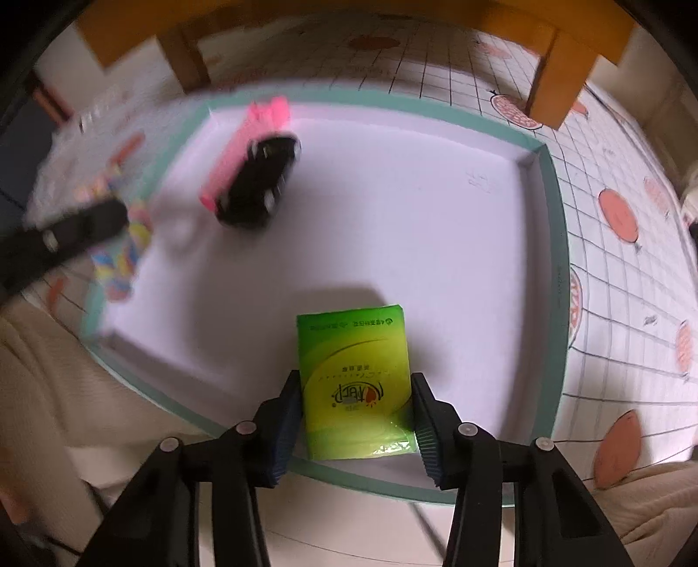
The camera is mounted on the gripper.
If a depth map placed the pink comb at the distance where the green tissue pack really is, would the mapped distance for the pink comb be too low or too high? too low
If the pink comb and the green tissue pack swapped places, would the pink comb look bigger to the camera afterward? yes
